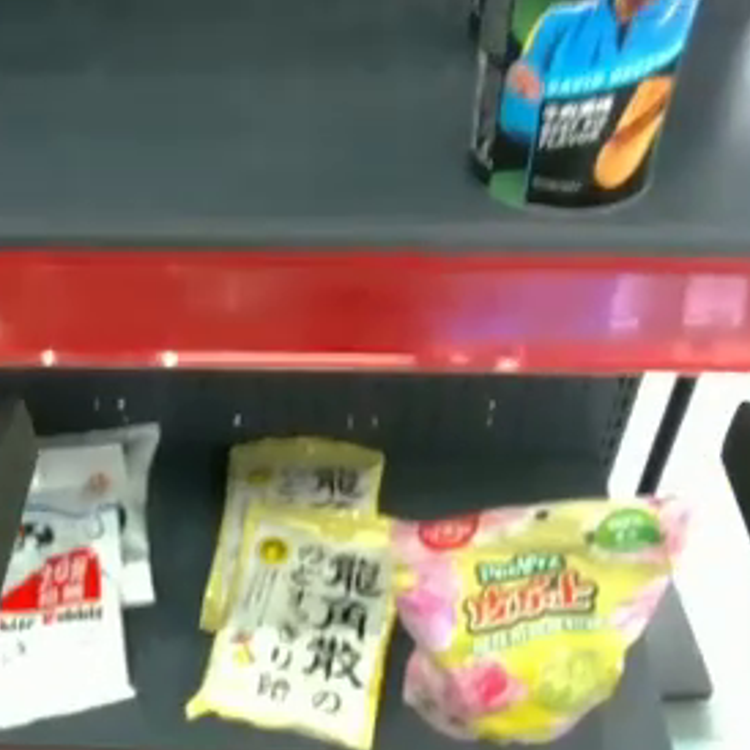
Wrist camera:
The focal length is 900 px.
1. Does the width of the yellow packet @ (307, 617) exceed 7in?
No.
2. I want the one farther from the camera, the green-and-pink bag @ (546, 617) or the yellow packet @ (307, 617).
yellow packet
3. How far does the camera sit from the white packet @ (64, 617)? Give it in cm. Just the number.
67.4
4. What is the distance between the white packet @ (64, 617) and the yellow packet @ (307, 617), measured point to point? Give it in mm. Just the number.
183
